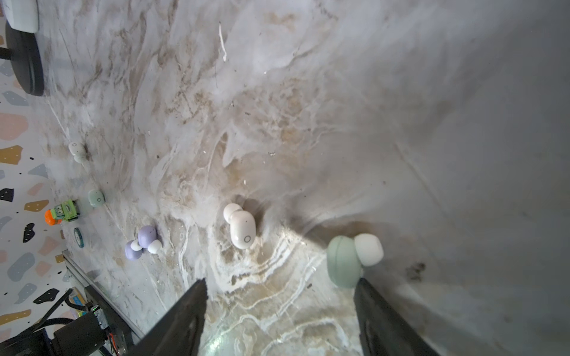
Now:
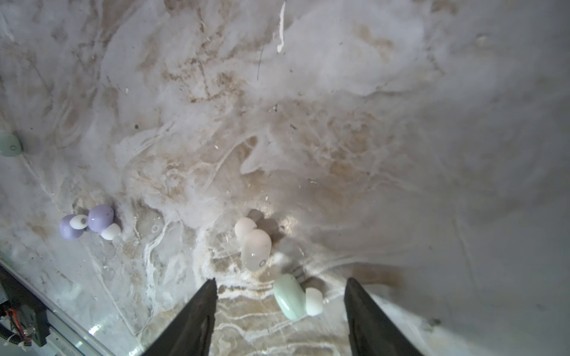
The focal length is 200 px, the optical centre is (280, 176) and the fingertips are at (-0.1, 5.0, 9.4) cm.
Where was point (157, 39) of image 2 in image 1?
[158, 88]
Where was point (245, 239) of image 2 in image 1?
[231, 220]
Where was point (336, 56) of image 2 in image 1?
[259, 44]
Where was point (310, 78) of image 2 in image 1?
[248, 70]
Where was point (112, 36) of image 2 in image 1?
[136, 98]
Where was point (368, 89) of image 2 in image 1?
[288, 59]
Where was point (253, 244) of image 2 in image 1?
[236, 222]
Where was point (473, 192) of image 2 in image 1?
[402, 110]
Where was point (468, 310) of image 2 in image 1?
[446, 242]
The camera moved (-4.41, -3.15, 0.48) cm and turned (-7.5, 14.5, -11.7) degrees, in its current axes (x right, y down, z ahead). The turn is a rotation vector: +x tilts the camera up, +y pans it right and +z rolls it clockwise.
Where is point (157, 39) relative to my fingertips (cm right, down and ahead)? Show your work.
Same point in image 1: (158, 88)
Lens distortion: small
With the camera's turn undone = (158, 88) rotated by (7.5, -14.5, 11.7) degrees = (90, -7)
Disparity in x = 90 − 157 = -67 px
Pixels from centre = 90 − 280 = -190 px
Depth = (focal length × move right − pixels from centre × move ahead) ÷ disparity = (200 × (-4.41) − (-190) × 0.48) ÷ (-67) = (-882 − (-91.2)) ÷ (-67) = -790.8 ÷ (-67) = 11.8 cm
Right of the camera ≈ -7.3 cm
Down from the camera ≈ -7.6 cm
From the fingertips = (right, down, depth) − fingertips = (-7.3, -7.6, 11.8) − (-0.1, 5.0, 9.4) = (-7.2, -12.6, 2.4) cm
Is that point where the fingertips would close? no
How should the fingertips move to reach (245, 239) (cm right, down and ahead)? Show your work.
Same point in image 1: (231, 220)
Lens distortion: small
With the camera's turn undone = (231, 220) rotated by (7.5, -14.5, 11.7) degrees = (168, 179)
Disparity in x = 168 − 245 = -77 px
Pixels from centre = 168 − 280 = -112 px
Depth = (focal length × move right − pixels from centre × move ahead) ÷ disparity = (200 × (-4.41) − (-112) × 0.48) ÷ (-77) = (-882 − (-53.76)) ÷ (-77) = -828.24 ÷ (-77) = 10.8 cm
Right of the camera ≈ -1.9 cm
Down from the camera ≈ 3.2 cm
From the fingertips = (right, down, depth) − fingertips = (-1.9, 3.2, 10.8) − (-0.1, 5.0, 9.4) = (-1.8, -1.8, 1.4) cm
Is that point where the fingertips would close? no
